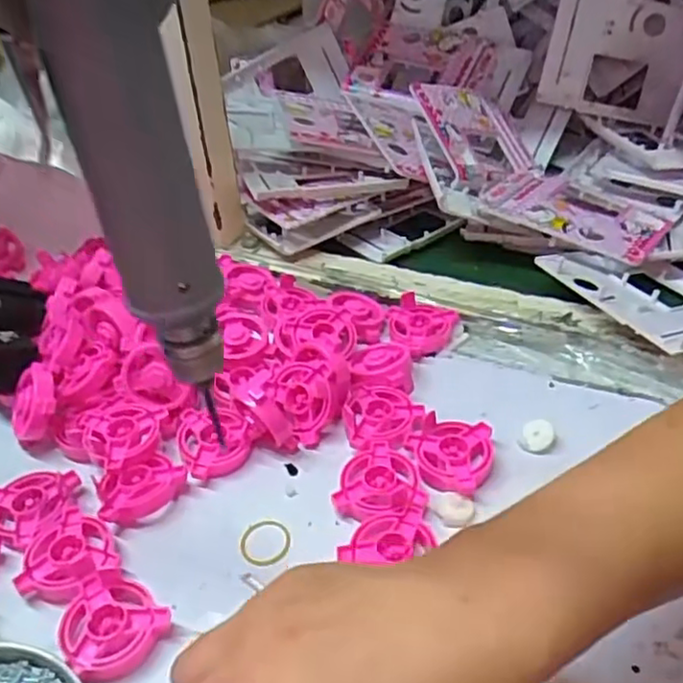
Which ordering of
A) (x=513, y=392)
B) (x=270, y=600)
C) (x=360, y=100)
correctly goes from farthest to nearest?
(x=360, y=100), (x=513, y=392), (x=270, y=600)

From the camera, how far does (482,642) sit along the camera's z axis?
0.21 meters

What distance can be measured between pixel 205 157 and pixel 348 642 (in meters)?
0.45

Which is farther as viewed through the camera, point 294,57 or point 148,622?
point 294,57

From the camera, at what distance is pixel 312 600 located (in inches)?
9.05

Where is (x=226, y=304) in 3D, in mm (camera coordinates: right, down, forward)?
(-93, -30, 542)

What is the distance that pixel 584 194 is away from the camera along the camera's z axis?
62.1 centimetres

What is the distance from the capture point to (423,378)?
49.6 cm

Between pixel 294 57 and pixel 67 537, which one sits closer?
pixel 67 537

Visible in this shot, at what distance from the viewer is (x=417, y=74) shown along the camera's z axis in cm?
72.2

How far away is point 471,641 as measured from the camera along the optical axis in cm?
21.3

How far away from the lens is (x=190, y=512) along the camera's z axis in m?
0.41

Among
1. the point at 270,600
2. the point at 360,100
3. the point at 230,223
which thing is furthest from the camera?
the point at 360,100

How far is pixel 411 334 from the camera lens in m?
0.52

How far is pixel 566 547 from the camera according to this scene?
0.23 metres

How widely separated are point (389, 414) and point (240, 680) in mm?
253

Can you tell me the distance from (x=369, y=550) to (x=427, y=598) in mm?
146

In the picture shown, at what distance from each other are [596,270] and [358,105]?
0.943 feet

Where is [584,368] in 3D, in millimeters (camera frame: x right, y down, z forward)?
(176, 20, 485)

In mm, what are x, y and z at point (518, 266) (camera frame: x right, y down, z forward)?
(157, -67, 595)

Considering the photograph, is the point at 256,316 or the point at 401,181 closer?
the point at 256,316

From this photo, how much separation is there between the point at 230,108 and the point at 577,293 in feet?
1.35

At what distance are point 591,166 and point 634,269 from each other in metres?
0.18
